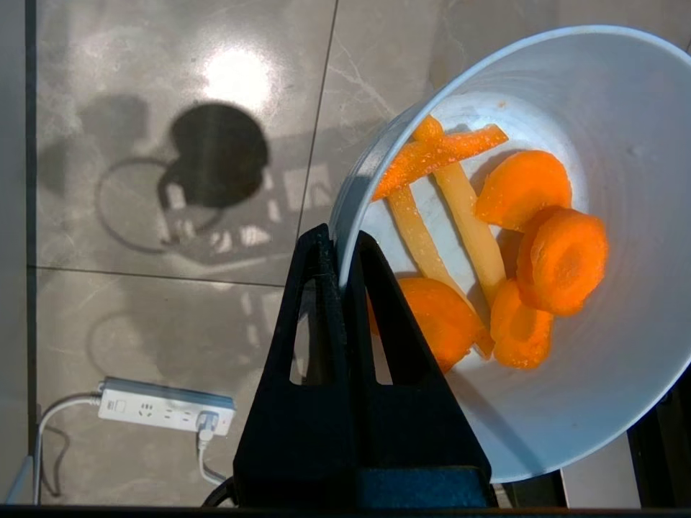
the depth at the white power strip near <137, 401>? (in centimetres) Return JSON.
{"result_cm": 72.6}

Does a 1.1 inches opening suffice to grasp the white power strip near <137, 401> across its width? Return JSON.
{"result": false}

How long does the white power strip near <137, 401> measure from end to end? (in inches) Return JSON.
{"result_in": 8.2}

